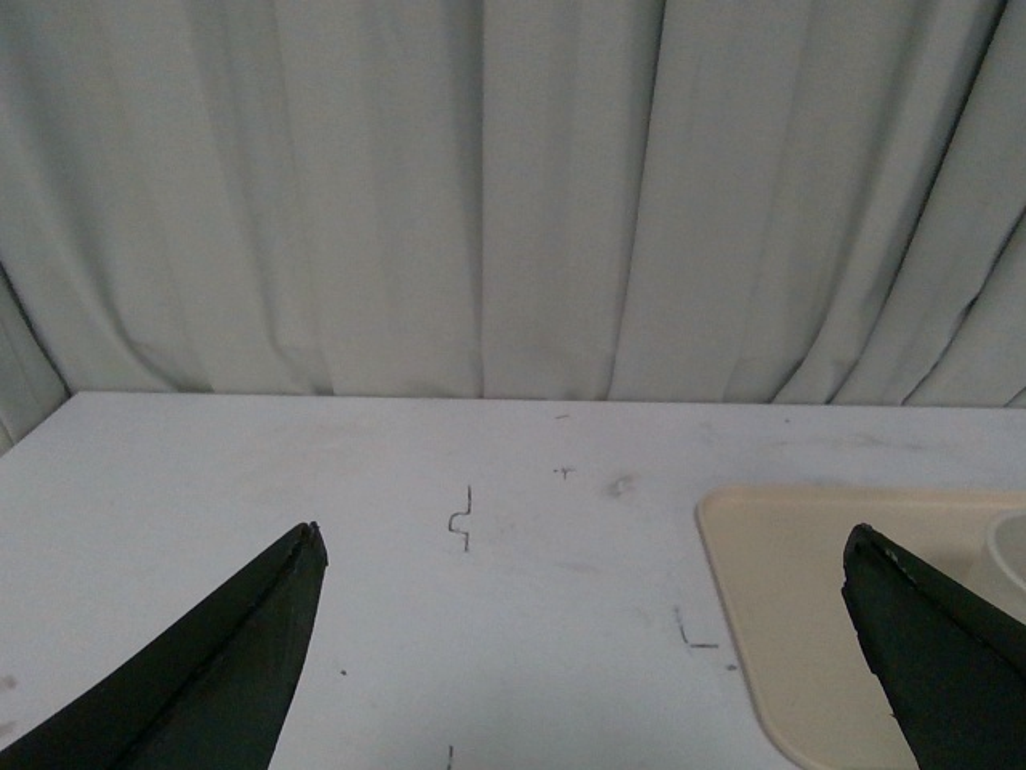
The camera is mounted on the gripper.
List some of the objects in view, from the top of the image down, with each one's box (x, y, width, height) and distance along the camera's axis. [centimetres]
1. gray curtain: [0, 0, 1026, 443], 48.8 cm
2. white cup: [965, 510, 61, 112], 32.7 cm

